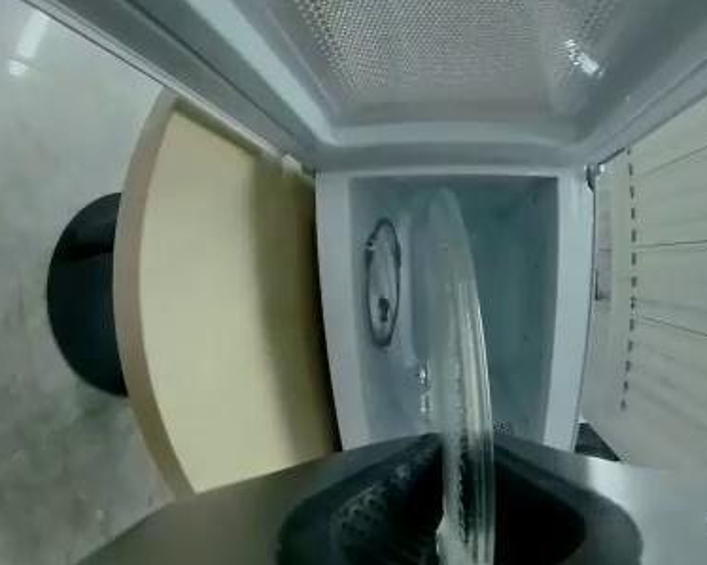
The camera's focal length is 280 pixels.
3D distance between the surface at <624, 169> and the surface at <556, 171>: 358.7 centimetres
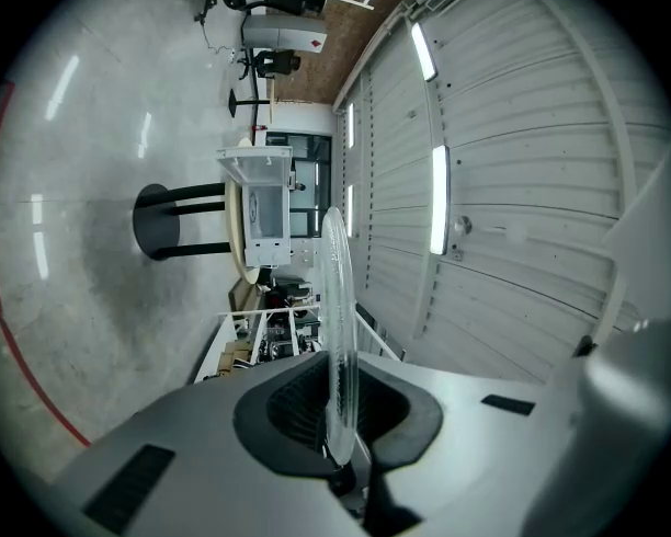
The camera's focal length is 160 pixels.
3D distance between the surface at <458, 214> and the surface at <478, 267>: 71.5 centimetres
